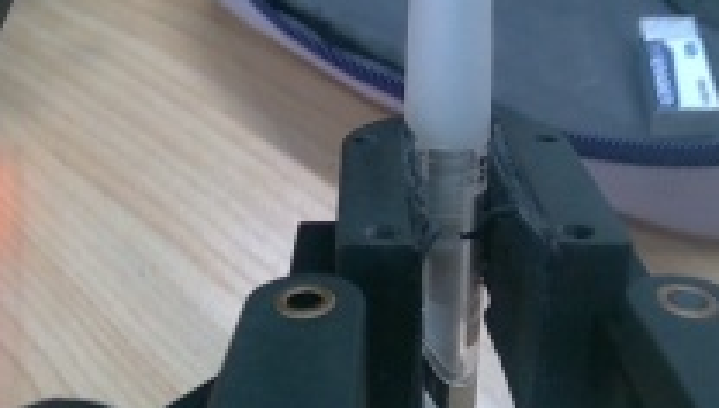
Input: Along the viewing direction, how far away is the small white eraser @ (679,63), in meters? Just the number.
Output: 0.213
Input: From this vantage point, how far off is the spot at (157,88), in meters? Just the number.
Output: 0.256
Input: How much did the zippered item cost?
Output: I can't tell its price from the photo.
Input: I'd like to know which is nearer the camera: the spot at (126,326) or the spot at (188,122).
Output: spot at (126,326)
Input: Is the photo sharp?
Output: No, it is rather soft and blurry, especially in the background.
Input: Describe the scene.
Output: A dark gripper holds a slim, upright object with a frosted white upper part and a clear lower part. Behind it, on a light wood-grain surface, is a grey fabric item with a dark blue zipper along its edge. A small white and blue block rests on the fabric.
